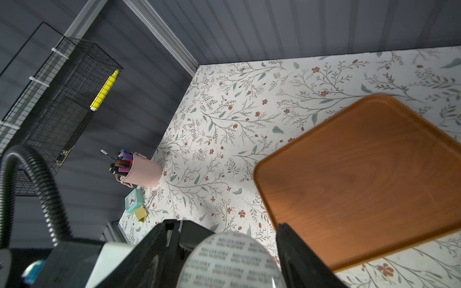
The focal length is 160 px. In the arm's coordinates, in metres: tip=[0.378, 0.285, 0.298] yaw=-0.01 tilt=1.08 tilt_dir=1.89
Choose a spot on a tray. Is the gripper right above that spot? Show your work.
Tray: at (361, 174)
Where the gripper would land: (301, 240)
Error right in the picture ≈ 0.123 m
Error up in the picture ≈ 0.096 m
Picture right, in the arm's axes = (cos(yaw), sin(yaw)) = (cos(-0.01), sin(-0.01)) = (1.000, -0.010)
Picture up, in the arm's axes = (-sin(yaw), cos(yaw)) = (0.010, 1.000)
Move = error right × picture right + error up × picture up = 0.123 × (1.000, -0.010) + 0.096 × (0.010, 1.000) = (0.124, 0.095) m
New position = tip + move = (0.378, 0.285) + (0.124, 0.095) = (0.502, 0.380) m
Length of the move = √(0.124² + 0.095²) = 0.156 m
Lined up (within 0.02 m)? 0.156 ≥ 0.02, so no
